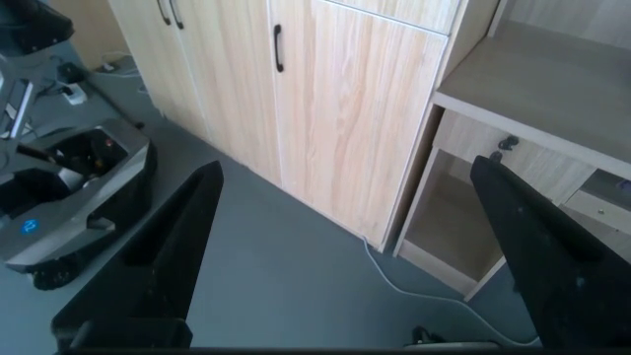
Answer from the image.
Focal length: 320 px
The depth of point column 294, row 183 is 117.8 cm.
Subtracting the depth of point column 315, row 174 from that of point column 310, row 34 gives -31.2 cm.
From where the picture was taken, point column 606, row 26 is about 77.2 cm away.
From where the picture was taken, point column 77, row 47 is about 165.3 cm away.
